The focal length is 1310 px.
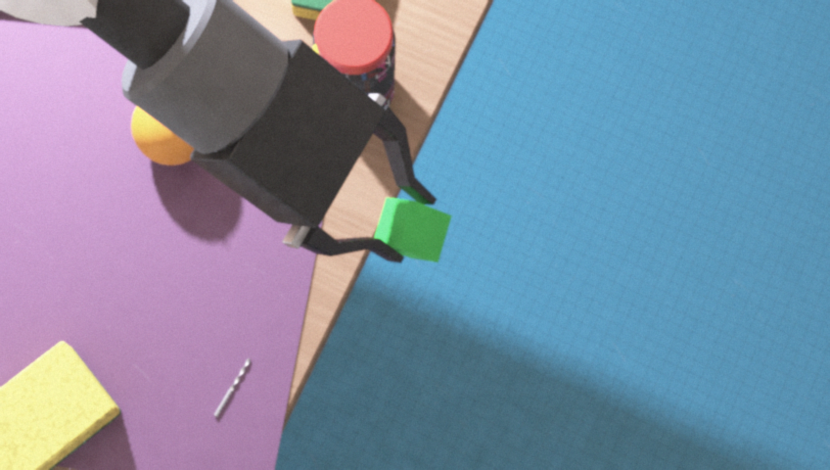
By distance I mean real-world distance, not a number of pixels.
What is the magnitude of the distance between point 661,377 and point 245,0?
0.96 metres

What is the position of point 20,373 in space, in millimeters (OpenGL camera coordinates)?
(-308, -108, -1021)

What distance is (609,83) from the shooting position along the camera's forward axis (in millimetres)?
1962

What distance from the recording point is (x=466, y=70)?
1.96 metres

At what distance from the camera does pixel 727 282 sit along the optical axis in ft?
6.21

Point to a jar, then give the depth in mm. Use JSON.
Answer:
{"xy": [359, 44], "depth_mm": 992}

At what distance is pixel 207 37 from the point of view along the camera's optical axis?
632 millimetres

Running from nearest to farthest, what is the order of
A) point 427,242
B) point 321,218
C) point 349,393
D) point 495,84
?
point 321,218 < point 427,242 < point 349,393 < point 495,84

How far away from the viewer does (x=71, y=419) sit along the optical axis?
101.2 cm

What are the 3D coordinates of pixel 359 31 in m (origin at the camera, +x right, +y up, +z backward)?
(-0.042, 0.154, -0.995)

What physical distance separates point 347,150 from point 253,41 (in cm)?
8.1

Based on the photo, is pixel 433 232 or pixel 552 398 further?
pixel 552 398

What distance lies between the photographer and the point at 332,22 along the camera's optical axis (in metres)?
1.00

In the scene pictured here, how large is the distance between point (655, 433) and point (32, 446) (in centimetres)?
104.9

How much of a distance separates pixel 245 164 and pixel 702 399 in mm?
1313

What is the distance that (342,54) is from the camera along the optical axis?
990 mm

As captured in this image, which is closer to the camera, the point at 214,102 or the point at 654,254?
the point at 214,102

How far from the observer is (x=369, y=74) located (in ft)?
3.30
